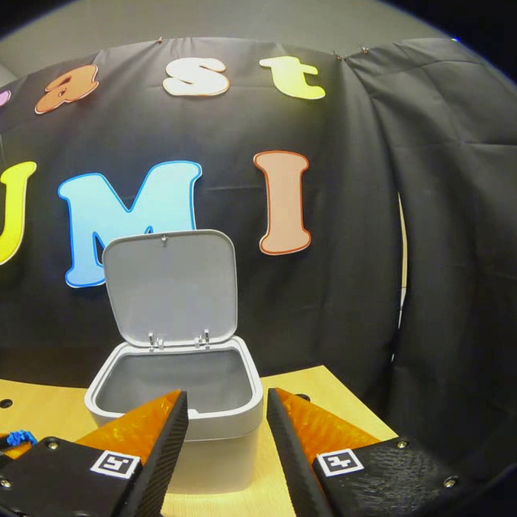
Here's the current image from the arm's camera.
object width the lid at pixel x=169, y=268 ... 183 mm
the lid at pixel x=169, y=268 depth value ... 334 mm
